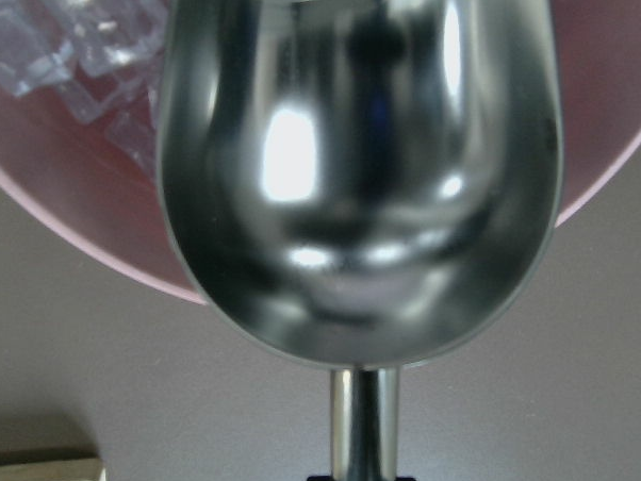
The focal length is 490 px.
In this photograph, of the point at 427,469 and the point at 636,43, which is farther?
the point at 427,469

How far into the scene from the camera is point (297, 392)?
9.71 inches

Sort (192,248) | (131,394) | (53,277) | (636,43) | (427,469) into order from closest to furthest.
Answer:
(192,248) → (636,43) → (53,277) → (131,394) → (427,469)

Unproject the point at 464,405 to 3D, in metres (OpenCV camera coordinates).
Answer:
(0.080, 0.092, 0.274)

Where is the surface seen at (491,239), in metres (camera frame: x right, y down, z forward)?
(0.044, 0.000, 0.128)

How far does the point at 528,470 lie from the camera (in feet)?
0.977

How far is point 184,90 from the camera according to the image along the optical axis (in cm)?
12.8

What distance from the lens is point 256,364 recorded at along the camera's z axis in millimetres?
238

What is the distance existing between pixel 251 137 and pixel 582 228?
0.685 feet

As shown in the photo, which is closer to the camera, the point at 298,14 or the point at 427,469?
the point at 298,14

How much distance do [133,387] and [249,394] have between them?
0.176ft

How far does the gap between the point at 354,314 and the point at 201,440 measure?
157 mm

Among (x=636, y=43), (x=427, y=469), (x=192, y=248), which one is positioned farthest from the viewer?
(x=427, y=469)

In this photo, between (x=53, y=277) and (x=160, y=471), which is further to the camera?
(x=160, y=471)

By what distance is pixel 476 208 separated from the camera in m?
0.127

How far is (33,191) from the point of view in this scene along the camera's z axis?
0.410 ft

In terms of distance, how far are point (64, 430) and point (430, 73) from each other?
0.216 meters

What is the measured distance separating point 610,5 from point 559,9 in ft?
0.057

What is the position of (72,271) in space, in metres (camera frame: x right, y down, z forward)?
(-0.104, 0.013, 0.207)

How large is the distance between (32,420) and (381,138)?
7.92 inches

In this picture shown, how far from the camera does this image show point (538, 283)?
26.5cm

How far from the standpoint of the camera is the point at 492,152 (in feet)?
0.418

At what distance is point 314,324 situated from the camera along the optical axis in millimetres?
122
